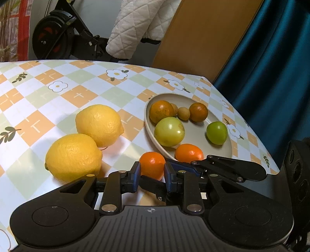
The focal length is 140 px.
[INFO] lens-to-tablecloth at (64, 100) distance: 0.23 m.
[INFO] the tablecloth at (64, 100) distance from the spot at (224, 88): 0.68 m.
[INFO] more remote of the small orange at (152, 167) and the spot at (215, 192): The small orange at (152, 167).
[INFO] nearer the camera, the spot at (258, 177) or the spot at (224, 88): The spot at (258, 177).
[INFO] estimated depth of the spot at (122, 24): 0.59 m.
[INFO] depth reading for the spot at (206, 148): 0.28 m.
